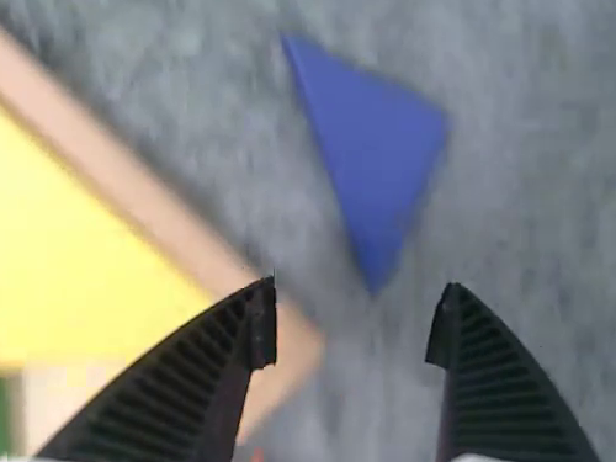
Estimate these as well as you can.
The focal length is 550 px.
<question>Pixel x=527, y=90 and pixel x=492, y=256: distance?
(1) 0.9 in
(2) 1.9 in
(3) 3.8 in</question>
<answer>2</answer>
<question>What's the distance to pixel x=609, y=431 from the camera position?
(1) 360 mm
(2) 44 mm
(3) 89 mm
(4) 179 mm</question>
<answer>4</answer>
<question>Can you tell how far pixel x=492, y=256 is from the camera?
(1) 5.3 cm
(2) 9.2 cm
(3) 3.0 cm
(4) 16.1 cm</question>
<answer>4</answer>
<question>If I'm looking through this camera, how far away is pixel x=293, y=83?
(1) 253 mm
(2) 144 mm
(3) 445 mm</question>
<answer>2</answer>
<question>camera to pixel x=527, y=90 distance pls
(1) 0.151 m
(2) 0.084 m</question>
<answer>1</answer>
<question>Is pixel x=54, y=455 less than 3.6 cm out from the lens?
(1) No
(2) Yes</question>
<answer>1</answer>
